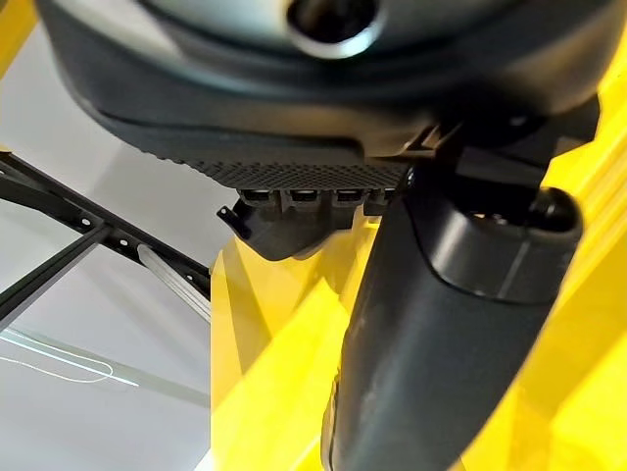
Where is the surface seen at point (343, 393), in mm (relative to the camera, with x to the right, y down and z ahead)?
(4, 41, 83)

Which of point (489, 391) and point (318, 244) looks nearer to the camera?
point (489, 391)

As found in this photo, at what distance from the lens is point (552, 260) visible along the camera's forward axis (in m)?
0.052

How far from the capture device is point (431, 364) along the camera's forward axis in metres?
0.063

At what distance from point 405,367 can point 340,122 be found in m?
0.052

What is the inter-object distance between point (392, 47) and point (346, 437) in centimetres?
9.4

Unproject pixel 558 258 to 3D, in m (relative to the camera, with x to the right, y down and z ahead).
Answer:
(0.040, 0.002, 0.052)

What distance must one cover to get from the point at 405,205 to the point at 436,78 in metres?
0.024

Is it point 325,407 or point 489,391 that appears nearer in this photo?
point 489,391

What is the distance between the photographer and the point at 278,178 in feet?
0.284

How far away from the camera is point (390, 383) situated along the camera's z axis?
69mm

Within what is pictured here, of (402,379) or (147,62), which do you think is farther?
(402,379)

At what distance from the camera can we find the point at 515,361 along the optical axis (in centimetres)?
6.1

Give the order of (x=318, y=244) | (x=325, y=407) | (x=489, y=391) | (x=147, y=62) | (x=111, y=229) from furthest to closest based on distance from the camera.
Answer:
1. (x=111, y=229)
2. (x=318, y=244)
3. (x=325, y=407)
4. (x=489, y=391)
5. (x=147, y=62)

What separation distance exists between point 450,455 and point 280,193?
0.342ft

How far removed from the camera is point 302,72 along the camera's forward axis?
43 millimetres

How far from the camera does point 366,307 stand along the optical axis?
7.2 cm

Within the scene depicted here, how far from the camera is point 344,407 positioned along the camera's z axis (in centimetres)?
8.3

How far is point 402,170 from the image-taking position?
2.76 inches

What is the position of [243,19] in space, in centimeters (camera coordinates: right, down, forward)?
(-1.1, -2.9, 3.8)

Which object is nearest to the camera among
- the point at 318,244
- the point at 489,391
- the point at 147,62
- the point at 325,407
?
the point at 147,62

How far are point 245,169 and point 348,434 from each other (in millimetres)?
80
